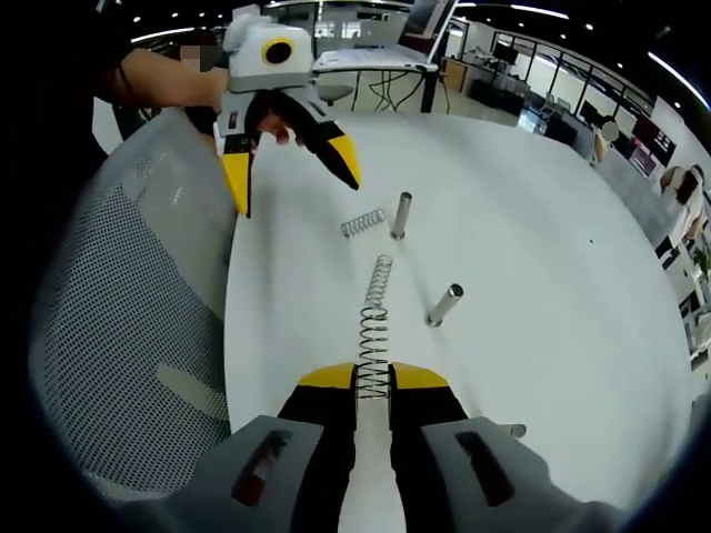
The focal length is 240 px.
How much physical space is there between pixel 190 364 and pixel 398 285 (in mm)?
217

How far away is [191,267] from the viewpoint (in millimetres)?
197

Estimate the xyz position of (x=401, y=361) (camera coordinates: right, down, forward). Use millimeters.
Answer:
(30, 83, 184)

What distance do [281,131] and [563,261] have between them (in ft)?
1.383

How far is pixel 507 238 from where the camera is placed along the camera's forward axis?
0.278 metres

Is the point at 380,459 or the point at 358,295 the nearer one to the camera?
the point at 380,459

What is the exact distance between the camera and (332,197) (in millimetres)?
298

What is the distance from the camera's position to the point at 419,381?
0.086 m

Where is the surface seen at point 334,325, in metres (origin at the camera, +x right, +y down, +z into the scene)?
(-0.027, 0.055, 0.200)

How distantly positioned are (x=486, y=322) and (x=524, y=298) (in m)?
0.069

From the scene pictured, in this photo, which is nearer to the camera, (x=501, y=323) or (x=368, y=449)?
(x=368, y=449)

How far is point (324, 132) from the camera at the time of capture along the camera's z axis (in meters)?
0.166

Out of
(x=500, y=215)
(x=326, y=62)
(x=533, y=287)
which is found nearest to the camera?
(x=533, y=287)

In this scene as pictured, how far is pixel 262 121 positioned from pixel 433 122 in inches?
18.14

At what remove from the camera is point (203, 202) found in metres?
0.232

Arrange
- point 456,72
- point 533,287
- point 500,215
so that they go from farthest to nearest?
1. point 456,72
2. point 500,215
3. point 533,287

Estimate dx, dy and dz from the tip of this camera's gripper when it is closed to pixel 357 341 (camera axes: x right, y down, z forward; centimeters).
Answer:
(-1.1, 0.5, 6.7)

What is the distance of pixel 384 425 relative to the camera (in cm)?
15.1

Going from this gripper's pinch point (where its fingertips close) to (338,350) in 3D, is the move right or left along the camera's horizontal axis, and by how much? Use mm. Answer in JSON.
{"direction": "left", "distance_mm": 27}

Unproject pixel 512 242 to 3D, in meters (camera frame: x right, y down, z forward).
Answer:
(0.199, -0.027, 0.274)

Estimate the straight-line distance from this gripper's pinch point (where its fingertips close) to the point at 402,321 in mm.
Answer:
86

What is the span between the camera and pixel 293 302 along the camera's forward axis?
0.688 feet

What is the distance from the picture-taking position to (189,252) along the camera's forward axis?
0.198 meters

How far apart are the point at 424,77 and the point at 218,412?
0.863 metres

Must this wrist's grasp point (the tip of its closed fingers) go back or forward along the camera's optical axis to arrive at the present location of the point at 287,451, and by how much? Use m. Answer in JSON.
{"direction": "back", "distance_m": 0.082}

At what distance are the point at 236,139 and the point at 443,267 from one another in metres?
0.230

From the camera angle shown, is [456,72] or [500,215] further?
[456,72]
